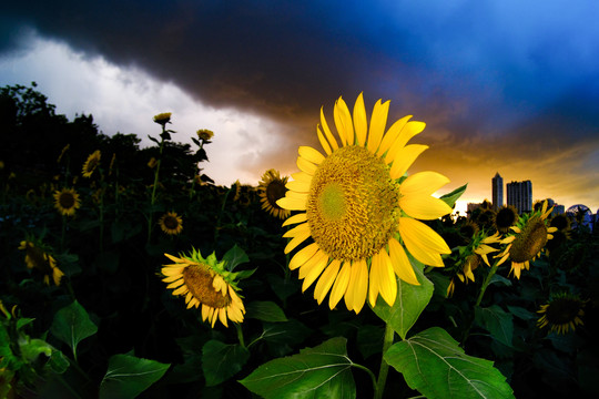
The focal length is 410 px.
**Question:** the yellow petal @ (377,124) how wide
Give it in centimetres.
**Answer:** Roughly 1.6 cm.

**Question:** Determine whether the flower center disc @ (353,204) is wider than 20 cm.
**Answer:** No.

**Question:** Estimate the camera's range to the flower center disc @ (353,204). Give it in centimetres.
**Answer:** Roughly 47.5 cm.

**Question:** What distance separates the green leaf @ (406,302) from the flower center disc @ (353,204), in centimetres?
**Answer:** Roughly 12.3 cm.

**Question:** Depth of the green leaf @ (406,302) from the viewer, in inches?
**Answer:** Roughly 16.9 in.

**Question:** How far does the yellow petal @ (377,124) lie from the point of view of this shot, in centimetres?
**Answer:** Roughly 45.8 cm.

